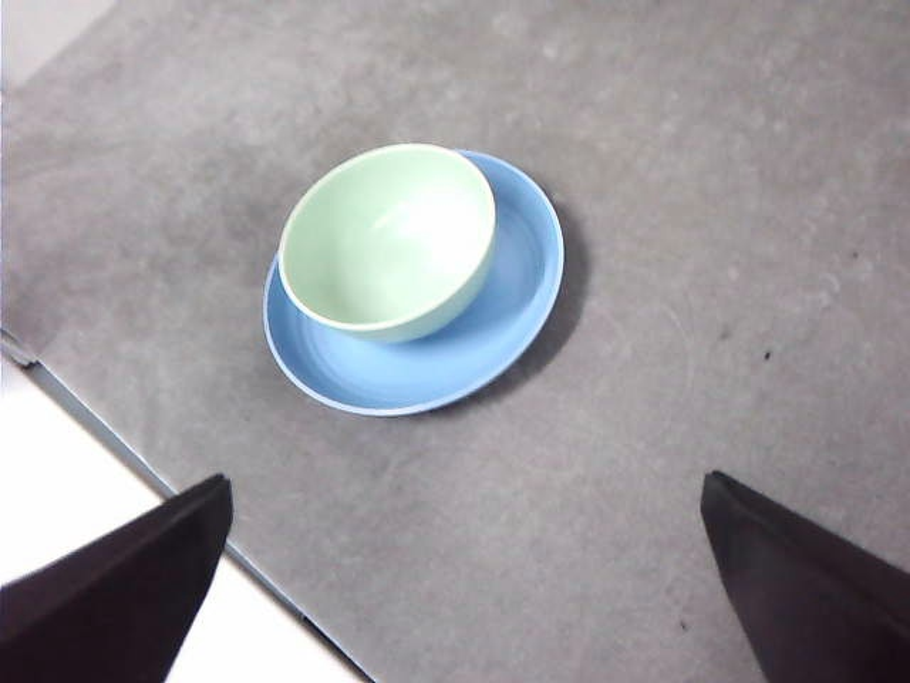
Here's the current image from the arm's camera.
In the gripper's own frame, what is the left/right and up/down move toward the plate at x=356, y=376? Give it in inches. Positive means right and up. [-2.7, -3.7]
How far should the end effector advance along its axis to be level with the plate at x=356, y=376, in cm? 26.0
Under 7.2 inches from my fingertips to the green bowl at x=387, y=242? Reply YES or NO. NO
